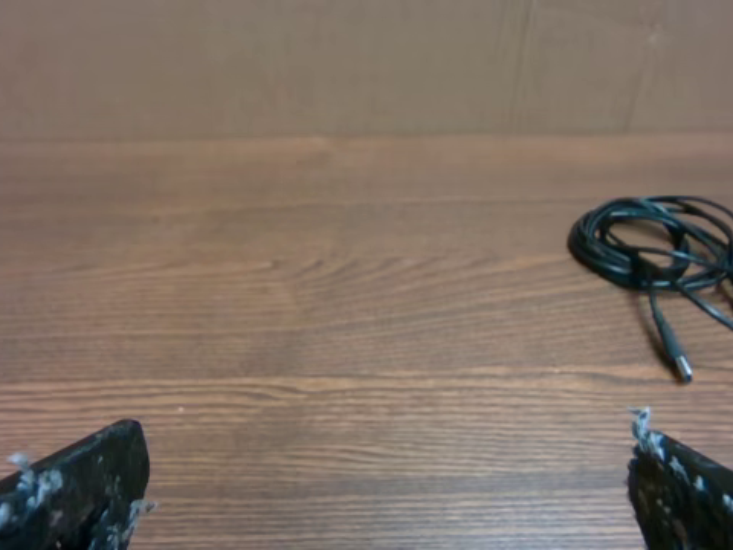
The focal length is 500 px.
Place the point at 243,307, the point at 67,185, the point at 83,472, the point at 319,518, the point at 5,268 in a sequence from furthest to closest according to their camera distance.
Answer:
the point at 67,185
the point at 5,268
the point at 243,307
the point at 319,518
the point at 83,472

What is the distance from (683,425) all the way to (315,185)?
1.243 ft

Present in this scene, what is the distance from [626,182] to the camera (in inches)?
19.53

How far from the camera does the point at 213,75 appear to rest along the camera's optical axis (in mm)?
573

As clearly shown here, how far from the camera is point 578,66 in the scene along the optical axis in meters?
0.556

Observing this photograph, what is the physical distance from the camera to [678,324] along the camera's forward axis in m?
0.335

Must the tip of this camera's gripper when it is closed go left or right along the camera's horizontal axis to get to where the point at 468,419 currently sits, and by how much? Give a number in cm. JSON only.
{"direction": "right", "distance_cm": 5.4}

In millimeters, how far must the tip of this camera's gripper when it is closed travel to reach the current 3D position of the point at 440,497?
176

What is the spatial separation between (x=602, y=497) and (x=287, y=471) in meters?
0.163

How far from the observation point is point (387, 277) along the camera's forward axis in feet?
1.277

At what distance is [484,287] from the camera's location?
37.5cm

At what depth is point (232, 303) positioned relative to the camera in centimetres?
37.2

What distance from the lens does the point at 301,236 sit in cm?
43.9

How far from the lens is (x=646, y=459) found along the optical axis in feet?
0.289

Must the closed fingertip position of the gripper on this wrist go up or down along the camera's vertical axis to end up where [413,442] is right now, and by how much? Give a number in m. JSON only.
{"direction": "down", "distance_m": 0.059}

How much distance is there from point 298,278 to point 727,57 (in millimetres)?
557

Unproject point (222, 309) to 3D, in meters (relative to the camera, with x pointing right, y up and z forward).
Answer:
(-0.105, -0.025, 0.368)

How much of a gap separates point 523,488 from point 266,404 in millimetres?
152

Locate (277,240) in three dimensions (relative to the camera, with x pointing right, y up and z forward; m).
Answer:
(-0.077, 0.030, 0.436)

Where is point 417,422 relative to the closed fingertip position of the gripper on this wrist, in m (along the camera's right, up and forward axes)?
(0.025, -0.051, 0.189)

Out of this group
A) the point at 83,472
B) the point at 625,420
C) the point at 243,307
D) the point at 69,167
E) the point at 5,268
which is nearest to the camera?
the point at 83,472

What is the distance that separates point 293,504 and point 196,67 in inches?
19.54

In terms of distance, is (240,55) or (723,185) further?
(240,55)

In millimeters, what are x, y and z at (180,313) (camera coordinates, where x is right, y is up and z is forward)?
(-133, -28, 365)

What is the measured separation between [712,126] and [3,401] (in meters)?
0.757

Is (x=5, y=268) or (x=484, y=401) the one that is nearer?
(x=484, y=401)

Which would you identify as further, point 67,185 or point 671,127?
point 671,127
